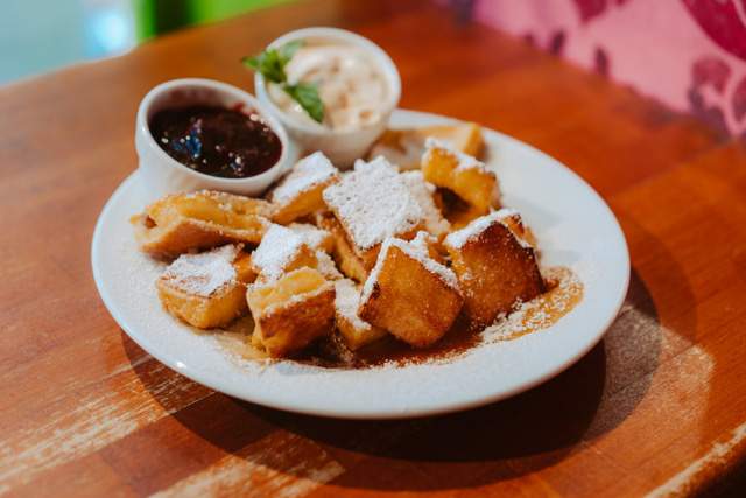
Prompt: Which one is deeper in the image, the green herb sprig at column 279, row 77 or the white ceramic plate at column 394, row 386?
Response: The green herb sprig.

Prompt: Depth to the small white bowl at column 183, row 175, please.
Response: 63.3 centimetres.

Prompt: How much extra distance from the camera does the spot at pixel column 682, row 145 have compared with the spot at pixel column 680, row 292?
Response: 14.4 centimetres.

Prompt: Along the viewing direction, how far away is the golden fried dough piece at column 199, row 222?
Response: 60.8 centimetres.

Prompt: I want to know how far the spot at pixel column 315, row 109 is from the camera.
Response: 70.7 centimetres.

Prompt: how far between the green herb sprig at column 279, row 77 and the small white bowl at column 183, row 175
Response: 11.4 centimetres.

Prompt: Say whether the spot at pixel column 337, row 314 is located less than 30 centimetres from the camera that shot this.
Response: No.

